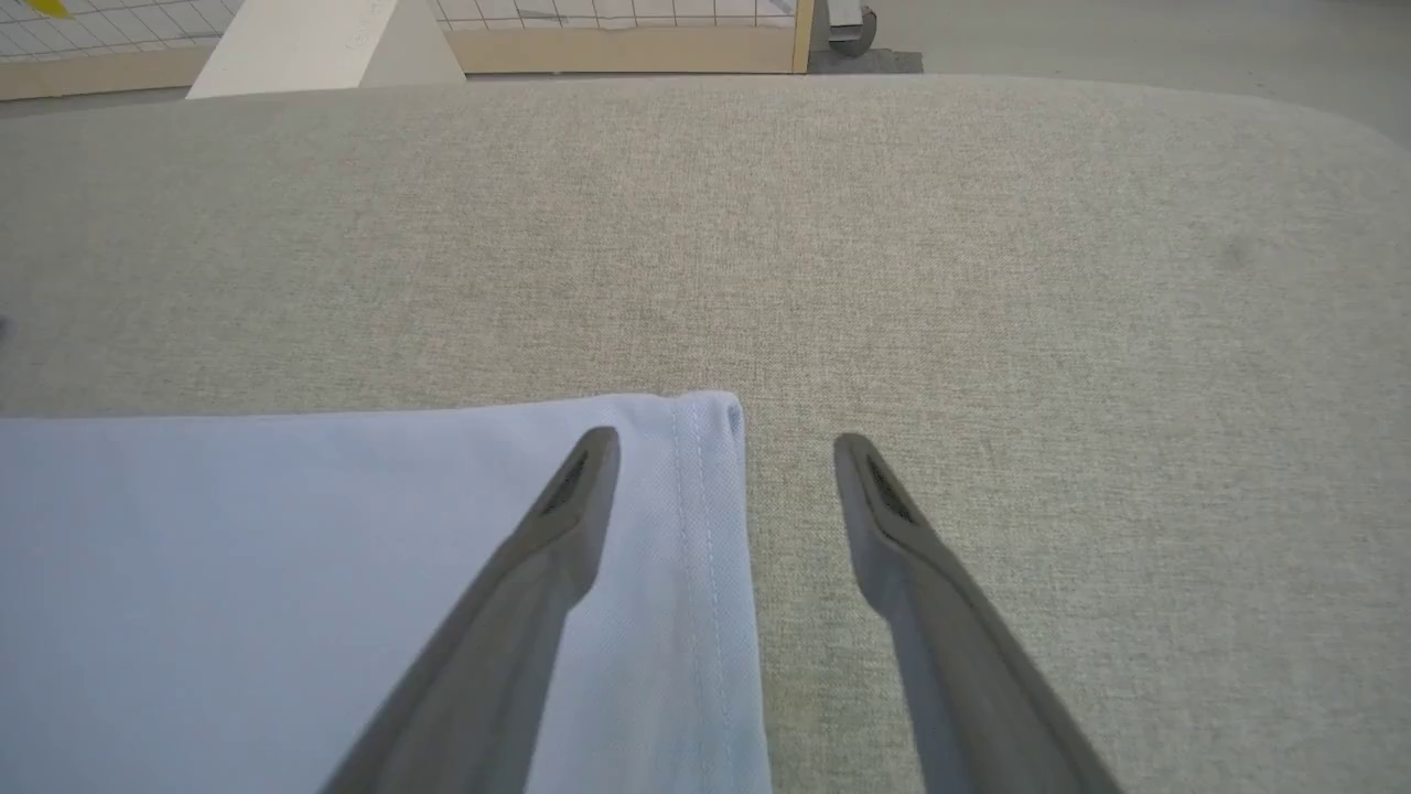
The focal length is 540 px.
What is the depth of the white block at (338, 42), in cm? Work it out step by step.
Actual size ≈ 26.9 cm
Edge pixels: (213, 50), (444, 36)
Size in pixels = √((444 − 213)² + (50 − 36)²) = 231 px
Depth = focal length × actual size ÷ size in pixels = 540 × 26.9 ÷ 231 = 62.9 cm
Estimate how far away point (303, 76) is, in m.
0.580
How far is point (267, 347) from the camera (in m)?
0.184
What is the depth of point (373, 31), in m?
0.601
